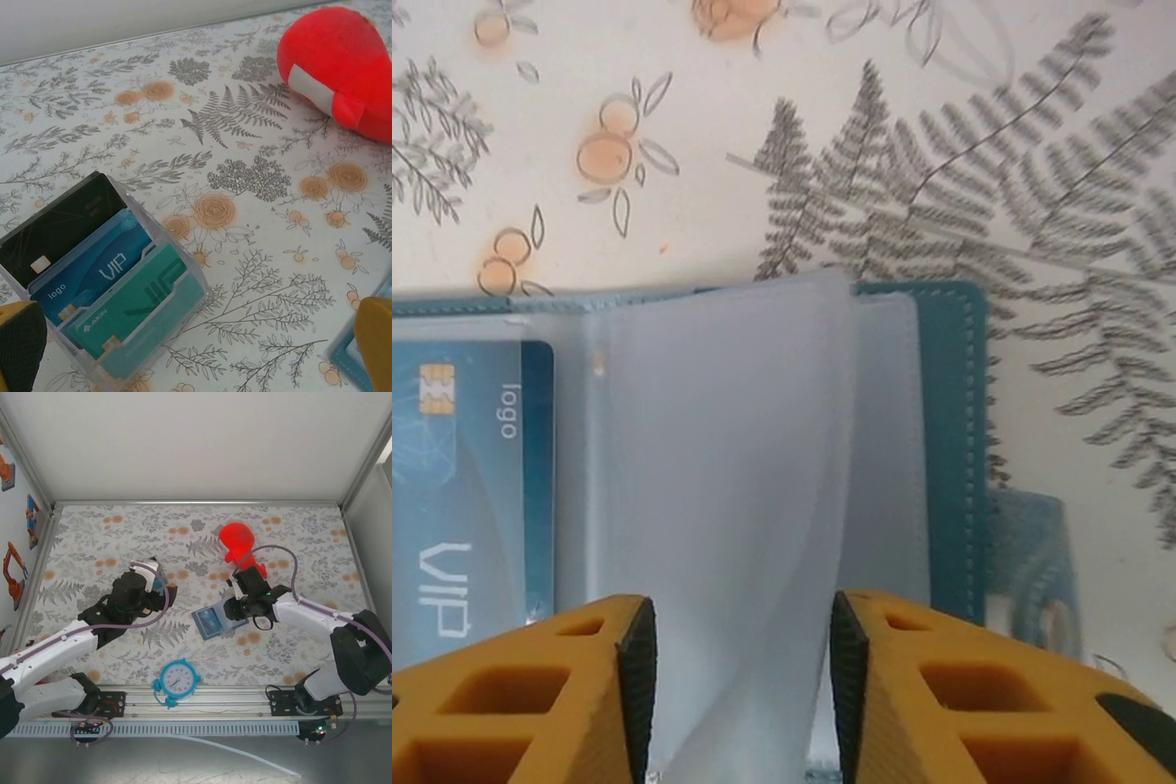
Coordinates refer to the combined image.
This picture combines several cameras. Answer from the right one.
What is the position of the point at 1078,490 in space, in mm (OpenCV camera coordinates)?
(59, 20, 132)

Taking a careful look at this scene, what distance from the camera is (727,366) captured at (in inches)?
5.02

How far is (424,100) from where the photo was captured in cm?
14.7

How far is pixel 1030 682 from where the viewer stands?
0.07 metres

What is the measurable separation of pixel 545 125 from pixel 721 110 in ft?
0.14

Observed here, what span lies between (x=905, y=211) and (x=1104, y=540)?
0.253 feet

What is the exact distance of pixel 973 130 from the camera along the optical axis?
134mm

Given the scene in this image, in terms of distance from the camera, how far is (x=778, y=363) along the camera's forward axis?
126mm

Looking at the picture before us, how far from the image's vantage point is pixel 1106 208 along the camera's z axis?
13.1cm

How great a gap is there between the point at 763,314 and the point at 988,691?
7.7 cm

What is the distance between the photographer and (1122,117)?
0.430 ft

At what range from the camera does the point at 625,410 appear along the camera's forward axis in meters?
0.13

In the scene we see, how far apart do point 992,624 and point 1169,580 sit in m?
0.04

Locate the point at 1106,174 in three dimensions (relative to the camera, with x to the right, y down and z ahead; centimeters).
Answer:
(6.4, -4.3, 13.1)
